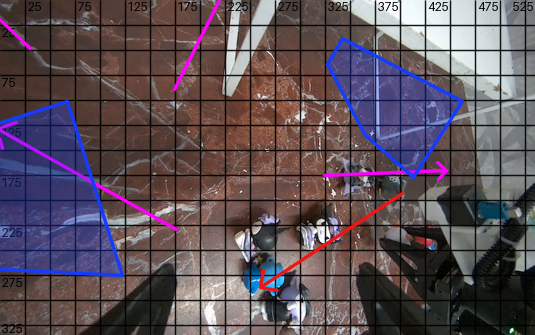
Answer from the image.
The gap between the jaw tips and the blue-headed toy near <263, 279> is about one hundred thirty-nine millimetres.
